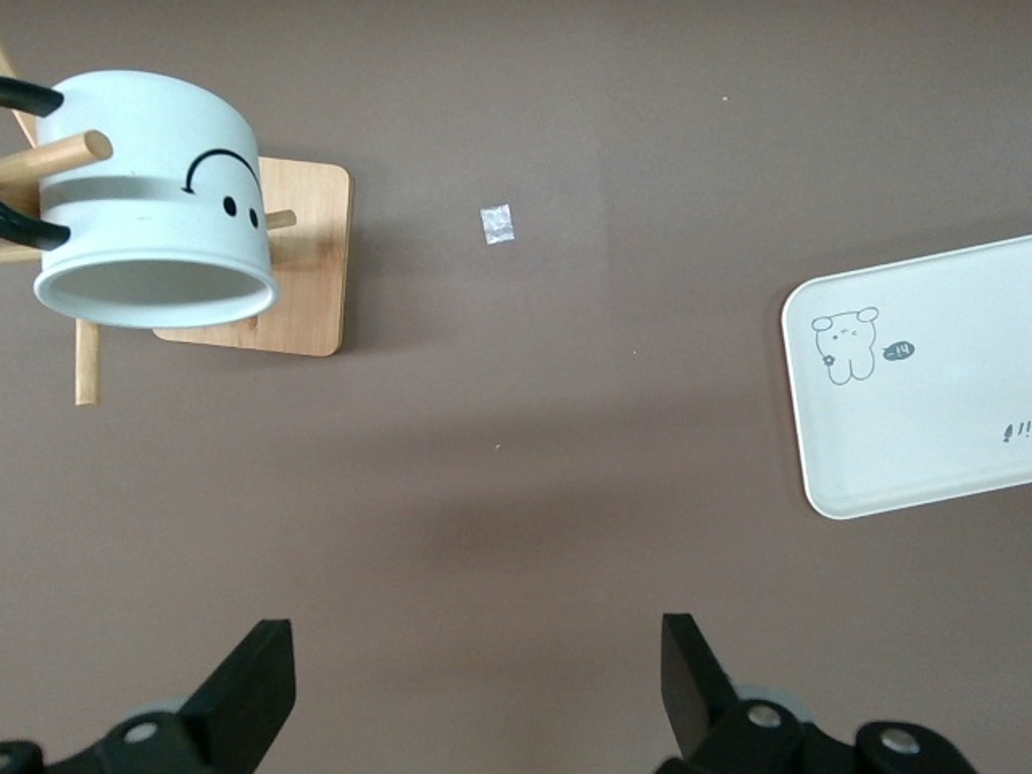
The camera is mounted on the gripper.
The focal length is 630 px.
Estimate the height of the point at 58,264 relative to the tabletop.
293 millimetres

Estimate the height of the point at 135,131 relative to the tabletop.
292 millimetres

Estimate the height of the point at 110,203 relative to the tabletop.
296 millimetres

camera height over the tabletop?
546 millimetres

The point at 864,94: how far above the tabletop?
0 millimetres

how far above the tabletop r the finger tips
392 millimetres

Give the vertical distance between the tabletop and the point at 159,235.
293 millimetres

